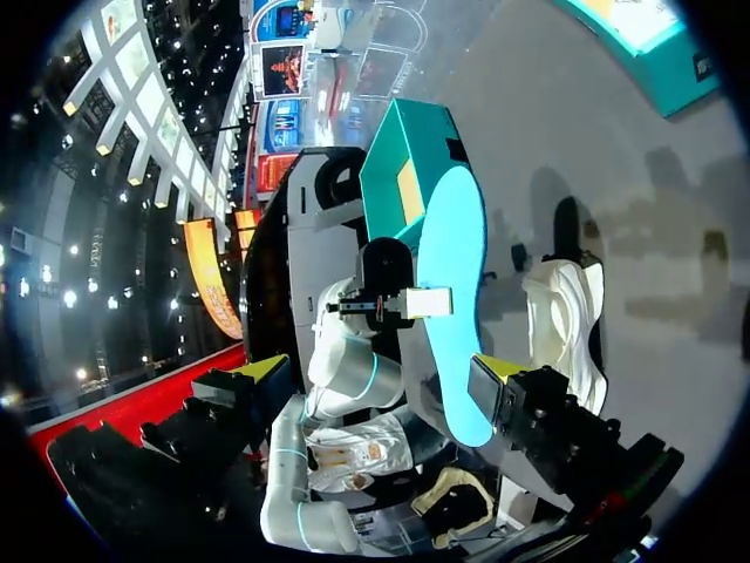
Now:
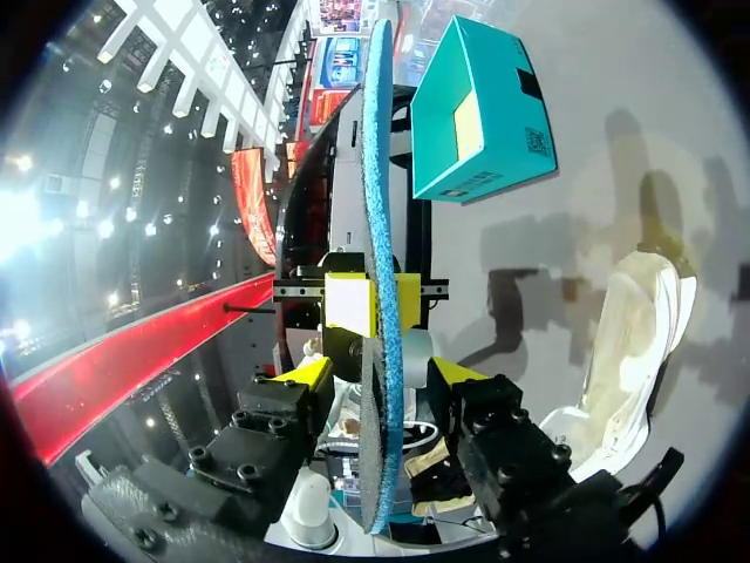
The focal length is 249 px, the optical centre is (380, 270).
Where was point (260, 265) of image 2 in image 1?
[223, 340]
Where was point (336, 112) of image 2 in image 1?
[285, 178]
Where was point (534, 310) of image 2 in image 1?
[488, 327]
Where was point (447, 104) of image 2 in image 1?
[390, 171]
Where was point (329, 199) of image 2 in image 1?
[287, 267]
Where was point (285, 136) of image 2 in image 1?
[233, 205]
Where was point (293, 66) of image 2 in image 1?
[237, 131]
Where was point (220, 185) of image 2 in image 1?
[175, 259]
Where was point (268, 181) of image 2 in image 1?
[221, 252]
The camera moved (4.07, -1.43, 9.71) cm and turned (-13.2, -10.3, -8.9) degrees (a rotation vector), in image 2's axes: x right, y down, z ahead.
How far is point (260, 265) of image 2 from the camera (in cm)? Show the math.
In image 1: (223, 340)
Lens distortion: too large to triangulate
Depth ≈ 646.4 cm
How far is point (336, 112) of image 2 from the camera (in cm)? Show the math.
In image 1: (285, 178)
Lens distortion: too large to triangulate
Depth ≈ 237.0 cm
